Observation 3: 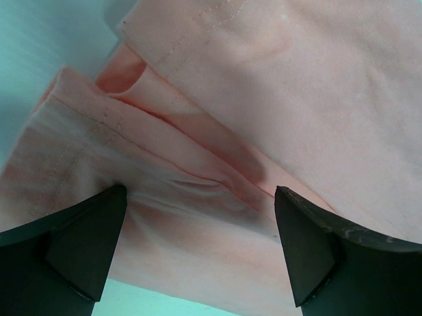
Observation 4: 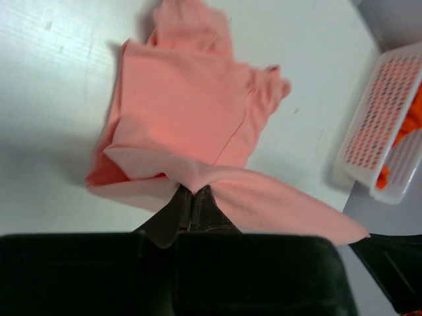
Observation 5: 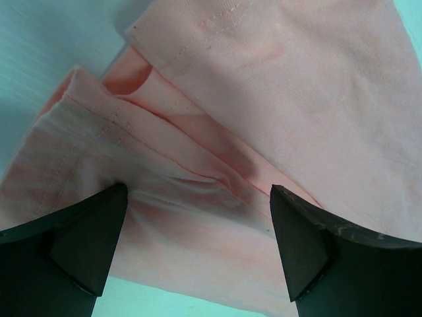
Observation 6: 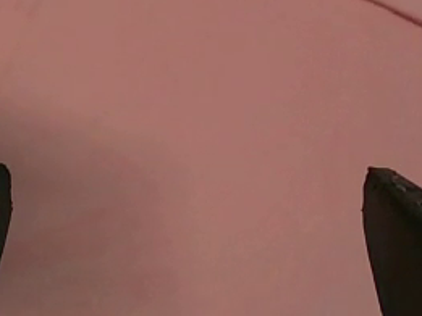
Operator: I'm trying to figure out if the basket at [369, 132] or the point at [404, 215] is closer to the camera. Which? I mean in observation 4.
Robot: the basket at [369, 132]
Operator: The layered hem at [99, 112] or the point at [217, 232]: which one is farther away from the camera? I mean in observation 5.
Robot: the point at [217, 232]
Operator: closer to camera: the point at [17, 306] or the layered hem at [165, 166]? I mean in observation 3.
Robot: the point at [17, 306]
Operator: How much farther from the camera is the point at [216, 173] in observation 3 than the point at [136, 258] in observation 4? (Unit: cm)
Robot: 11.3 centimeters
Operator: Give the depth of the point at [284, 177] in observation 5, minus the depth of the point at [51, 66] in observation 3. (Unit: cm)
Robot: 5.9 centimeters
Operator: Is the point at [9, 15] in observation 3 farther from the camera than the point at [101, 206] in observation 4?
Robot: nope
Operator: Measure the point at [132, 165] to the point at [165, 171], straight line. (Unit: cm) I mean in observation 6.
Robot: 1.7 centimeters
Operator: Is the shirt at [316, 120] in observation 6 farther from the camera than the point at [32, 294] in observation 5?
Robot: yep
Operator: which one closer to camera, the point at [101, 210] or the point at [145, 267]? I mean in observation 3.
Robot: the point at [101, 210]
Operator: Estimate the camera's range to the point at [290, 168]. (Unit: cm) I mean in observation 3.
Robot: 16.7 centimeters
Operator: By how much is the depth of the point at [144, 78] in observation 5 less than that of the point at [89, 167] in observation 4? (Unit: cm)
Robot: 15.6 centimeters
